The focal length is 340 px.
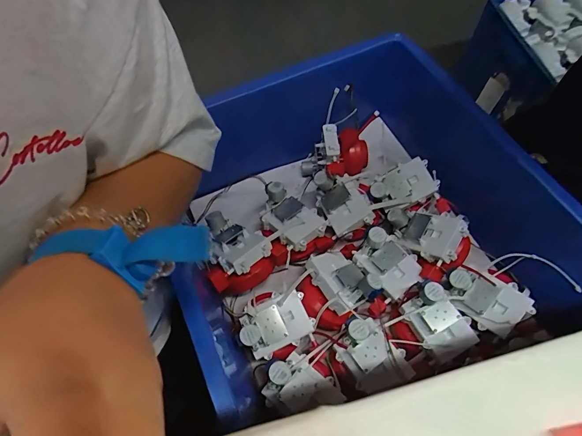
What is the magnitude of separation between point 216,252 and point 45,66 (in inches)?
13.01

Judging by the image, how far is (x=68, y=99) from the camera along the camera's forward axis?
17.8 centimetres

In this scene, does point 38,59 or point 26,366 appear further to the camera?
point 38,59

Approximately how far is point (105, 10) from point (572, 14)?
1.248 meters

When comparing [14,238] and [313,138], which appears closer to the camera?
[14,238]

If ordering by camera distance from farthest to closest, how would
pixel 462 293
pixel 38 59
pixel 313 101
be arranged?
pixel 313 101, pixel 462 293, pixel 38 59

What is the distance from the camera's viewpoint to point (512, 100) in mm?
890

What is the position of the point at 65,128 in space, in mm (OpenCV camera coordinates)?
(-118, -47, 181)

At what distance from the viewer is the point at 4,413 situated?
9.9 cm

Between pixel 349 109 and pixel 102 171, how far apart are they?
0.439 m

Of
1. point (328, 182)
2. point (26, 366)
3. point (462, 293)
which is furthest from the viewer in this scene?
point (328, 182)

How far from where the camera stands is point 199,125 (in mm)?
280

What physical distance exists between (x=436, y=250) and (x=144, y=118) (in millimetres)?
392

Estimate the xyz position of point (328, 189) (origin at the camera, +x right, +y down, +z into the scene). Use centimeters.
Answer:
(5.6, -4.2, 51.4)

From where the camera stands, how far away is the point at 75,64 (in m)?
0.175

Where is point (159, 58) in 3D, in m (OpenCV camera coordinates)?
(-0.089, -0.108, 0.233)

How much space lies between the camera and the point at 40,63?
0.530 ft

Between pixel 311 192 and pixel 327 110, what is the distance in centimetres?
13.8

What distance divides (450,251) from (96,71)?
0.428 m

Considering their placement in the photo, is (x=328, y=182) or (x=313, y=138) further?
(x=313, y=138)

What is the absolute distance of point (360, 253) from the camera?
0.477 metres

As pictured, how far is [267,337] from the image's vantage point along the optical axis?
1.375 feet

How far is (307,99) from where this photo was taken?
0.553m
